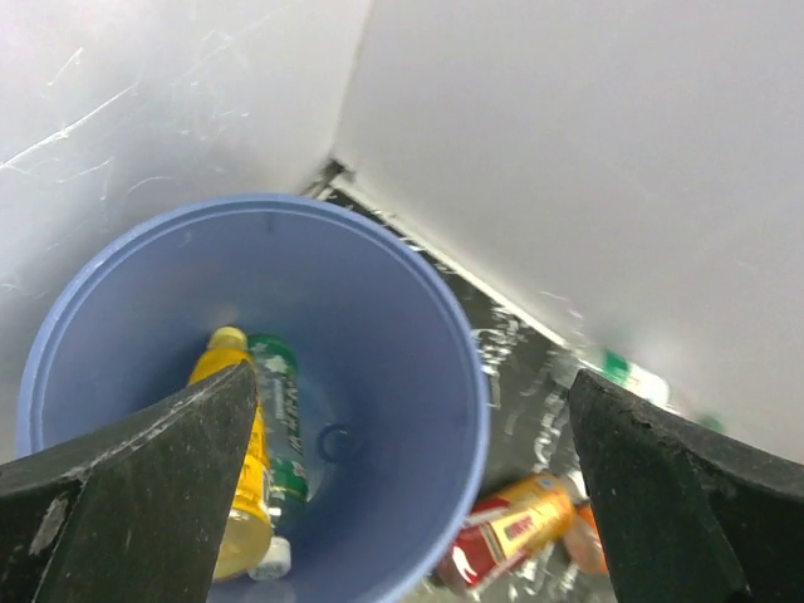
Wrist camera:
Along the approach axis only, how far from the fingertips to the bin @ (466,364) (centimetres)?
approx. 12.2 centimetres
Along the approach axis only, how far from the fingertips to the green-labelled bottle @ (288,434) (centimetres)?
approx. 12.2 centimetres
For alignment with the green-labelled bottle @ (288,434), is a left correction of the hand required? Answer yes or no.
yes
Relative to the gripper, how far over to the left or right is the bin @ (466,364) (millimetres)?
34 millimetres right
